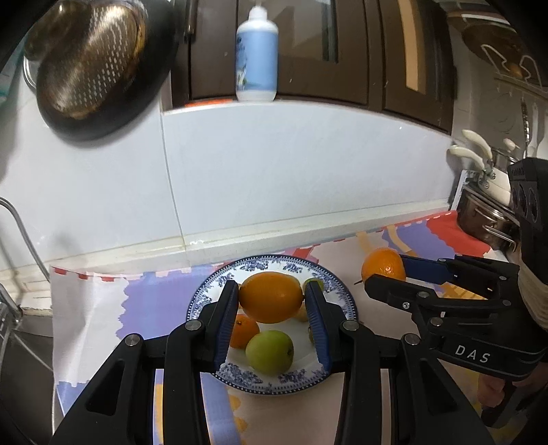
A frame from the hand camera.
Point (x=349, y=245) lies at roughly 37.0 cm from the camera.
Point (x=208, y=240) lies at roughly 32.4 cm from the camera.
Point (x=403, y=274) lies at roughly 14.0 cm from the camera.
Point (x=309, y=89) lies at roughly 30.2 cm from the camera.
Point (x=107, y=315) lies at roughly 23.2 cm from the camera.
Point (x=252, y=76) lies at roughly 22.3 cm from the camera.
